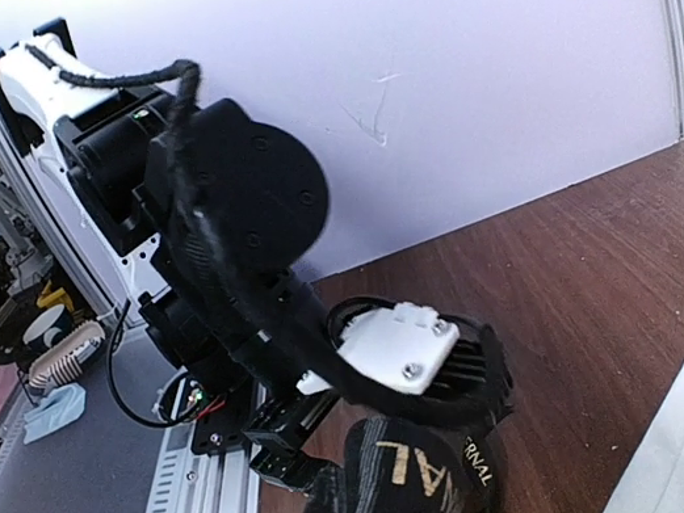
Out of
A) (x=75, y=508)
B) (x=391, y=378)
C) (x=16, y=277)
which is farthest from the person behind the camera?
(x=16, y=277)

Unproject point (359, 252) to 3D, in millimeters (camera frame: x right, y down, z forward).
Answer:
(25, -6, 661)

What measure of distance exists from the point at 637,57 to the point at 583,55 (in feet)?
0.344

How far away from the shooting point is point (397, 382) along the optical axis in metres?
0.160

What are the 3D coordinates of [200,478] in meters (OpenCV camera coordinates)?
(-0.138, 0.217, 0.384)

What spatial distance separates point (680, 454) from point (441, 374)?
0.556 ft

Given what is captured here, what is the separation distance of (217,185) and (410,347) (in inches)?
3.76

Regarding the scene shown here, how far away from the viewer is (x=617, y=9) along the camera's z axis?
49.0cm

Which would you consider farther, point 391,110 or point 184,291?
point 391,110

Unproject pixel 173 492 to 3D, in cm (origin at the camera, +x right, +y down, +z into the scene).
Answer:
(-16.5, 23.3, 37.6)

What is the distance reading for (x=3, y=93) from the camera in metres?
0.295

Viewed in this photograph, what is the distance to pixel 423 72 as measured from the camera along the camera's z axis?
53.9cm

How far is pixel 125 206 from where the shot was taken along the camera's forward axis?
205mm

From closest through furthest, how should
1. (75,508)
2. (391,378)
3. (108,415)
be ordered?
(391,378) → (75,508) → (108,415)

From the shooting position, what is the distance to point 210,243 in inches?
5.66

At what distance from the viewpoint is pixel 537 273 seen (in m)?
0.451

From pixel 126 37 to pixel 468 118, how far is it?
18.53 inches

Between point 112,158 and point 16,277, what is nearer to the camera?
point 112,158

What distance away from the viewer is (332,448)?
368mm

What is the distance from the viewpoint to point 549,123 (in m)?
0.577

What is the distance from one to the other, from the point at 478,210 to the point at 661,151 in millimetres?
306

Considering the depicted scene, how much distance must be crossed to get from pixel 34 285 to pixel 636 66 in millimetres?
1484

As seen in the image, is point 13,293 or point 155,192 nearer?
point 155,192
